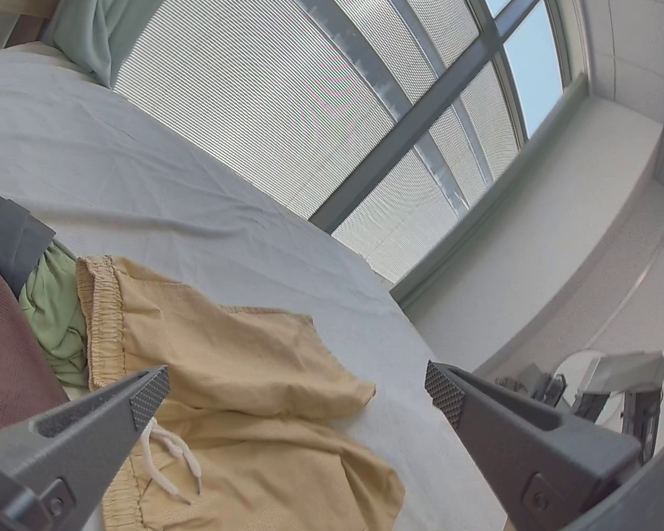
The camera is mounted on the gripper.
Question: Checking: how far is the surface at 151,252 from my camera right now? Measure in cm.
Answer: 36.6 cm.

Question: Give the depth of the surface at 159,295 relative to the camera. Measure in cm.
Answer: 28.3 cm.

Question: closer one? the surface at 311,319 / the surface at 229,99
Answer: The surface at 311,319.

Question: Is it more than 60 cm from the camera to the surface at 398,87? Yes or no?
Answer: Yes.

